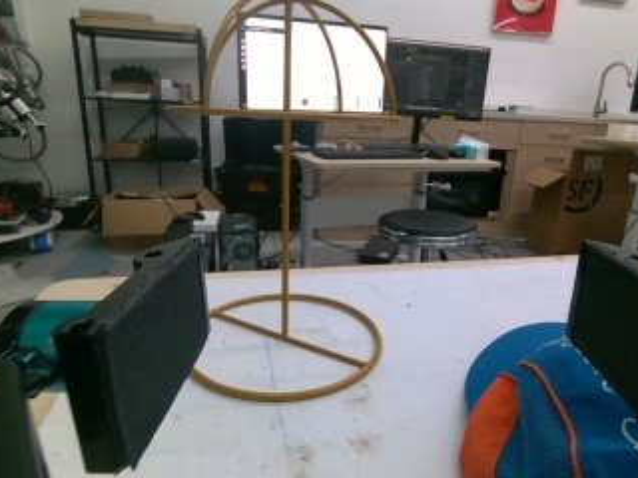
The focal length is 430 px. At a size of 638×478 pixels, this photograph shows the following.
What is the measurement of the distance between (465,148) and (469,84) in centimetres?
33.9

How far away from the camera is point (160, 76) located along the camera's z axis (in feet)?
9.639

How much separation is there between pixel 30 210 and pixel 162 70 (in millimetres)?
1195

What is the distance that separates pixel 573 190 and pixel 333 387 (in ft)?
8.388

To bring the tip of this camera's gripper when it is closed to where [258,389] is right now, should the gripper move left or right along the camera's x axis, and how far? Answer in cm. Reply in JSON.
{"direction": "left", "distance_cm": 5.7}

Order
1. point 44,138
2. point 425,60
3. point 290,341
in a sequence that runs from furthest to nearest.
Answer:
point 44,138
point 425,60
point 290,341

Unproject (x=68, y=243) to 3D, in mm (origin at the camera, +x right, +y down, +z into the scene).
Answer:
(-1456, 29, 2607)

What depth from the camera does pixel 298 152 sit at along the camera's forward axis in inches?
67.04

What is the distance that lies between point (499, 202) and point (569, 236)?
0.549 m

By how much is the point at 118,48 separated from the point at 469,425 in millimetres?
3274

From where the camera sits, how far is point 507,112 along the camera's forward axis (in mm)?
2735

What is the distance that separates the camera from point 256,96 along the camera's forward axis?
5.589ft

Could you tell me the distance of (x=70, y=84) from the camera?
286.8cm

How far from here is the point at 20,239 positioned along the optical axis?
2486 mm

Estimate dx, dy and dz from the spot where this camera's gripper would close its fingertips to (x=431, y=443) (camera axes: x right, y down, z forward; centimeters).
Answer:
(4.9, 11.1, 13.3)

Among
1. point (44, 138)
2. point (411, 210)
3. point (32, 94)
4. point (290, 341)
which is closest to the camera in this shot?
point (290, 341)

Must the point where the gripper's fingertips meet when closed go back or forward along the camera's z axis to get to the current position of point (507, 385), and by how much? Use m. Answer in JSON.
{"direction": "forward", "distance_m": 0.125}

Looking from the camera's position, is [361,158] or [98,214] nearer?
[361,158]

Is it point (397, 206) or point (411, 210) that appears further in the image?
point (397, 206)

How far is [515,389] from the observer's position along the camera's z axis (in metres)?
0.232

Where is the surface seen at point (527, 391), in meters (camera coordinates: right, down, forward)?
(0.100, 0.073, 0.201)

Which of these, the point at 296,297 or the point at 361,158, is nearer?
the point at 296,297

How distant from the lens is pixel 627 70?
10.577 feet

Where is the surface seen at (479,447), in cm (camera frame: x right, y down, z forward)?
(8.1, 10.5, 21.2)

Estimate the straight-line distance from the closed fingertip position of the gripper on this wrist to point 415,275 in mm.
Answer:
398

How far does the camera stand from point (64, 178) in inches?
118.05

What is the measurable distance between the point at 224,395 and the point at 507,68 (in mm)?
3561
